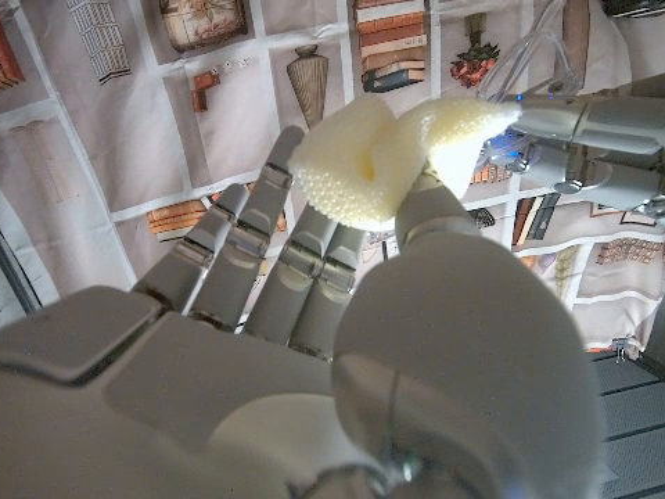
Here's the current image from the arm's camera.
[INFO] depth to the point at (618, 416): 62.8 in.
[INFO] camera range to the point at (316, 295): 4.6 in.
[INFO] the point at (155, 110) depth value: 20.7 in.
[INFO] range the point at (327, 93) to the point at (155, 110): 12.4 in.
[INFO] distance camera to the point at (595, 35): 26.6 in.
